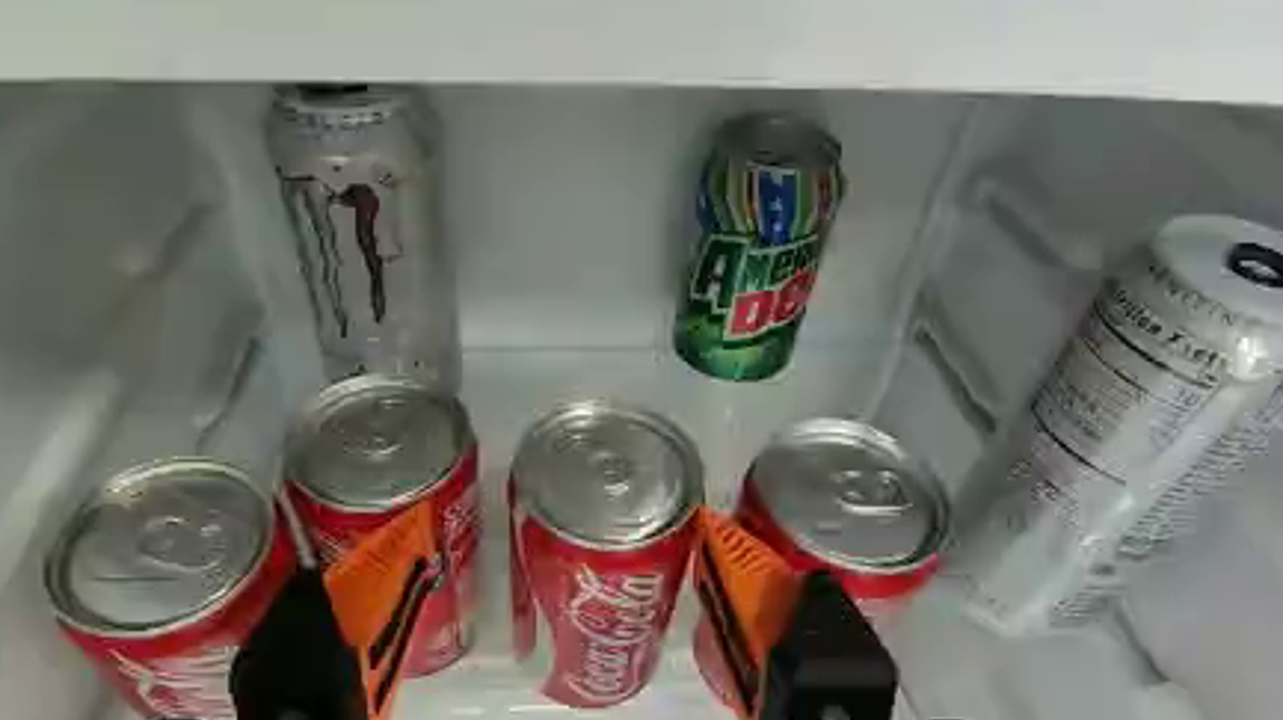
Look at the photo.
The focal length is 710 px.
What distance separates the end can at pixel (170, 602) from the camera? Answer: 17.0 centimetres.
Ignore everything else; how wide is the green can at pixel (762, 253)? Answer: 6.0 centimetres.
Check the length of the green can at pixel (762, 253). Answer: 12.5 centimetres.
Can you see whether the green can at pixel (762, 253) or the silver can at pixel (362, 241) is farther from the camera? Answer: The green can.
